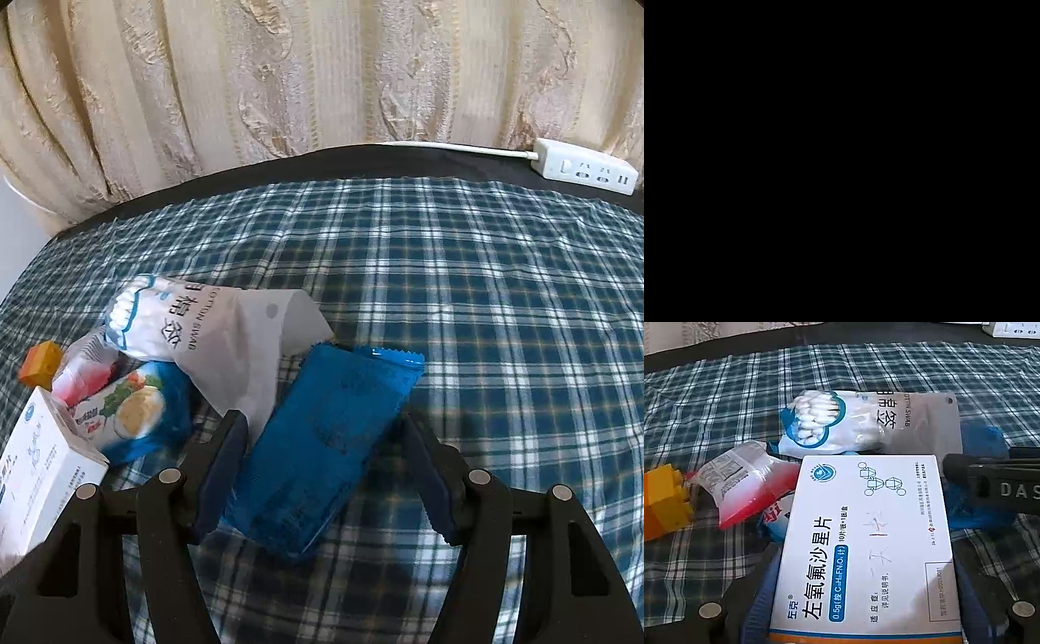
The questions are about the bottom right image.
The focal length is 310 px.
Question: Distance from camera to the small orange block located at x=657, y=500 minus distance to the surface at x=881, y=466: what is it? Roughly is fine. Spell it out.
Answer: three centimetres

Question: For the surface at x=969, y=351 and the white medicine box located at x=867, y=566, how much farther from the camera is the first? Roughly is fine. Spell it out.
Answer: twenty-eight centimetres

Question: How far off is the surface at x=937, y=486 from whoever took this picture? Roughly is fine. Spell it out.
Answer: thirteen centimetres

